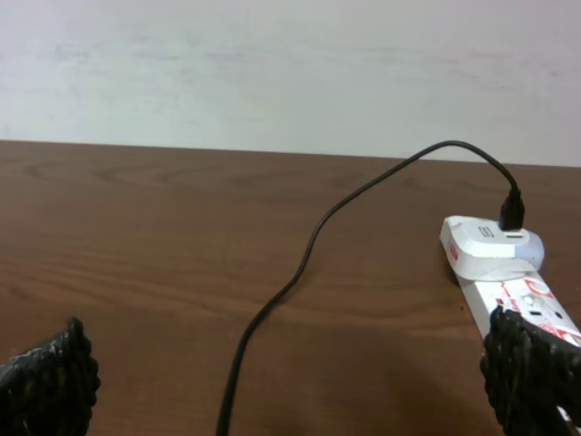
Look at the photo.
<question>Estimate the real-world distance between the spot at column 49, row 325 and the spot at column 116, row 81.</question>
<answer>40.2 cm</answer>
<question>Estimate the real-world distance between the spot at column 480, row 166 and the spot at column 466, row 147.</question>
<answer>3.5 cm</answer>
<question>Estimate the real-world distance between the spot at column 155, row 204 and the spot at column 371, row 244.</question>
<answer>26.4 cm</answer>
